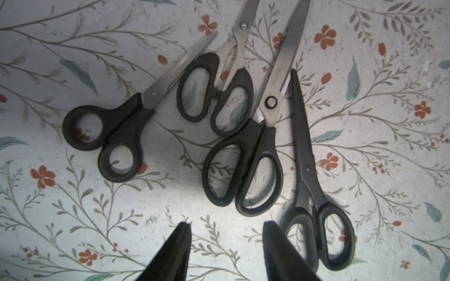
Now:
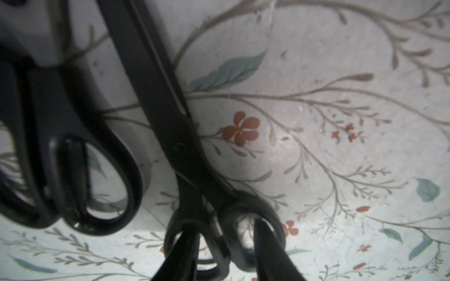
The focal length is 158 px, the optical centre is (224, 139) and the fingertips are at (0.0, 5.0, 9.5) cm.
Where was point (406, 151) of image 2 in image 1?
[412, 183]
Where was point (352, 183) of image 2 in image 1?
[387, 201]
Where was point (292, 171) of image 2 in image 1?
[353, 189]
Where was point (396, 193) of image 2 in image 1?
[415, 212]
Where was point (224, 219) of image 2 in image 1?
[320, 216]
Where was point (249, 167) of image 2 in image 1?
[331, 183]
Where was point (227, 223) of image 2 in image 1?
[322, 219]
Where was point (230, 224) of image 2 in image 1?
[323, 220]
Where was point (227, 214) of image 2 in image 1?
[321, 210]
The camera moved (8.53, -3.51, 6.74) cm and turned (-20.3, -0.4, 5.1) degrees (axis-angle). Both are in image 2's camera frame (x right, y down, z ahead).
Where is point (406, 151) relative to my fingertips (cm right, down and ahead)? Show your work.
Same point in image 1: (412, 183)
Lens distortion: small, but non-square pixels can throw off triangulation
Depth ≈ 7.6 cm
Right of the camera = (x - centre x) * depth / focal length = (406 - 224) * 7.6 / 158 = 8.8 cm
Down from the camera = (y - centre y) * depth / focal length = (151 - 139) * 7.6 / 158 = 0.6 cm
Offset = (right, down, depth) - fingertips = (8.8, 0.6, 7.6) - (0.0, 5.0, 9.5) = (8.8, -4.4, -1.9) cm
If I closed now, would that point be between the fingertips? no
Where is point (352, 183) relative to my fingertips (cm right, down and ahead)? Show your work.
Same point in image 1: (387, 201)
Lens distortion: small
Without the rotation = (387, 201) rotated by (20.3, 0.4, -5.1) degrees = (382, 129)
Parallax in y = 129 - 183 = -54 px
Pixels from centre = 129 - 139 = -10 px
Depth = (focal length * move down - pixels from centre * move ahead) / parallax = (158 * (-3.51) - (-10) * 6.74) / (-54) = (-554.58 - (-67.4)) / (-54) = -487.18 / (-54) = 9.0 cm
Right of the camera = (x - centre x) * depth / focal length = (352 - 224) * 9.0 / 158 = 7.3 cm
Down from the camera = (y - centre y) * depth / focal length = (183 - 139) * 9.0 / 158 = 2.5 cm
Offset = (right, down, depth) - fingertips = (7.3, 2.5, 9.0) - (0.0, 5.0, 9.5) = (7.3, -2.5, -0.5) cm
If I closed now, would that point be between the fingertips? no
